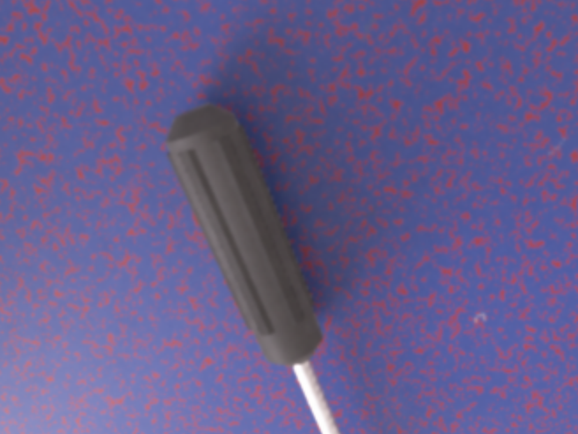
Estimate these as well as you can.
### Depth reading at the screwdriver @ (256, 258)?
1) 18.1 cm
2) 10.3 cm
2

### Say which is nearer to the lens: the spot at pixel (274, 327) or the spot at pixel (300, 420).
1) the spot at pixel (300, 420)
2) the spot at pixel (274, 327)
2

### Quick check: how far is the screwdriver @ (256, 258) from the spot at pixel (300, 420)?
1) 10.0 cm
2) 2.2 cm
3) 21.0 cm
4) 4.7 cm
4

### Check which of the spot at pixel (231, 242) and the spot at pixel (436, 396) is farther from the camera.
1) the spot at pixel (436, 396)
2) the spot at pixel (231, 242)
1

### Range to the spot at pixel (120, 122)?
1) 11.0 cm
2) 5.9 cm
1

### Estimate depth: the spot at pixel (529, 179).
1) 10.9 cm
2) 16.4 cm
1

